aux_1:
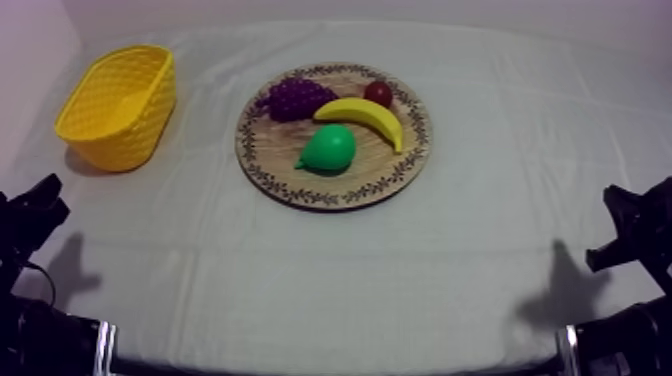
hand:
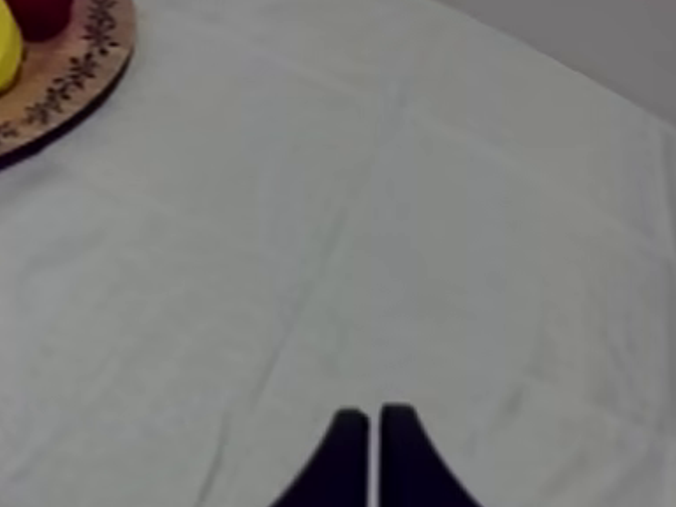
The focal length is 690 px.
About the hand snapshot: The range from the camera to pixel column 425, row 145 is 452mm.
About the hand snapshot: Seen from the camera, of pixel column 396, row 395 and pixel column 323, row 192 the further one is pixel column 323, row 192.
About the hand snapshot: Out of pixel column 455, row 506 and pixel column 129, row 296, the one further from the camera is pixel column 129, row 296.
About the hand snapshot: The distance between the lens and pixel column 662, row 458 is 313mm.
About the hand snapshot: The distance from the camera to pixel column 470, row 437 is 305mm.
